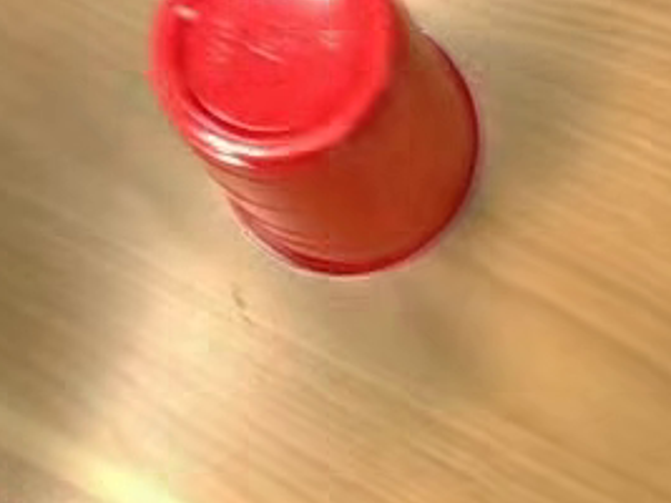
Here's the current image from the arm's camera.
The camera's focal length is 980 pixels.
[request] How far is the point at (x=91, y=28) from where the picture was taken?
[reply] 38 cm
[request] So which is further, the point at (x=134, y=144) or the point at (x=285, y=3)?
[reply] the point at (x=134, y=144)
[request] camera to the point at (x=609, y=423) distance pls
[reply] 33 cm
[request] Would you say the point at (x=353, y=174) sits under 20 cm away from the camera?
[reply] no
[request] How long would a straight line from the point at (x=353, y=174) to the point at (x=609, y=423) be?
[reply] 13 cm
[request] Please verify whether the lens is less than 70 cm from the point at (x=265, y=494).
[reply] yes
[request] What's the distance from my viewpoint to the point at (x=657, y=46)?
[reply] 34 cm
